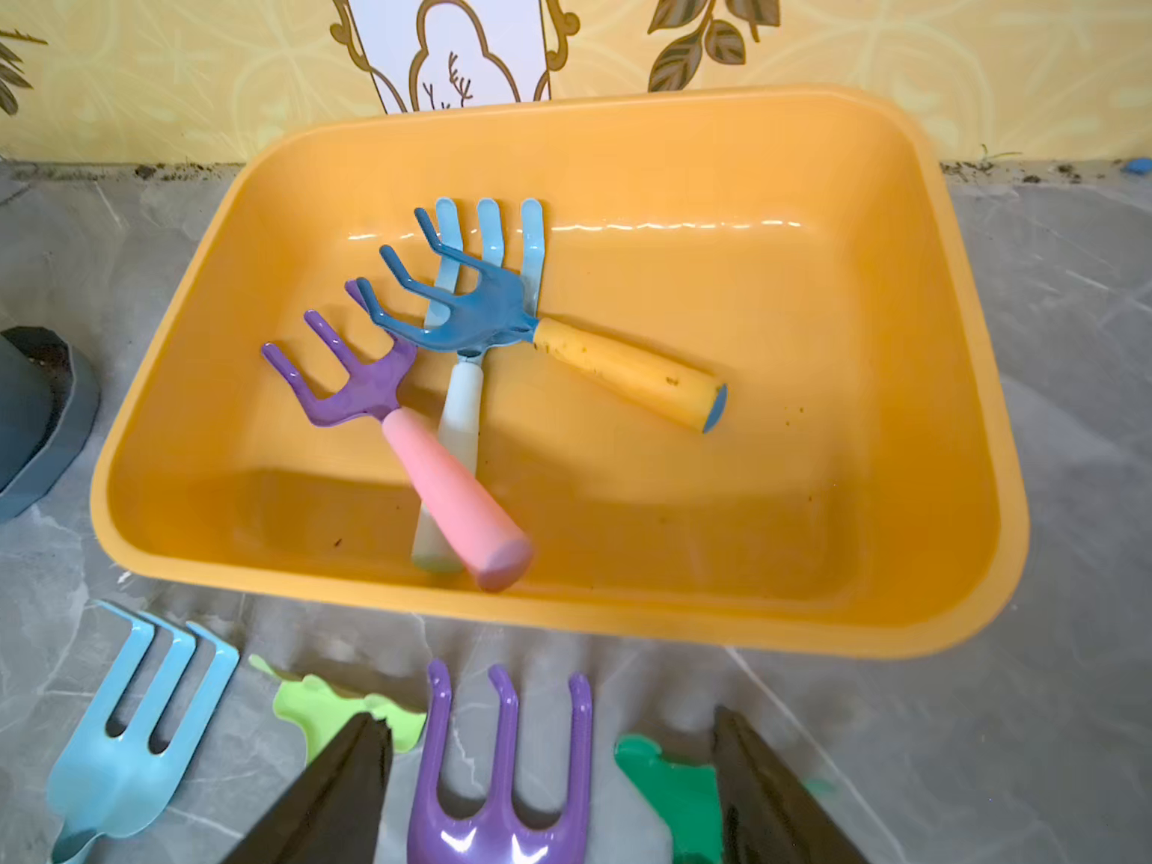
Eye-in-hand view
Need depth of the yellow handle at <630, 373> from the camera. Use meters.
0.256 m
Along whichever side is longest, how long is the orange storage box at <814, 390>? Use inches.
13.8 in
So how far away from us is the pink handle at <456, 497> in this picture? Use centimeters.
20.2 cm
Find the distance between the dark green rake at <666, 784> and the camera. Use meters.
0.202 m
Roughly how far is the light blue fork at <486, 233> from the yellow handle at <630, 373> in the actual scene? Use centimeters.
13.0 cm
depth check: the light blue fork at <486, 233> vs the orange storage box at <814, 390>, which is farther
the light blue fork
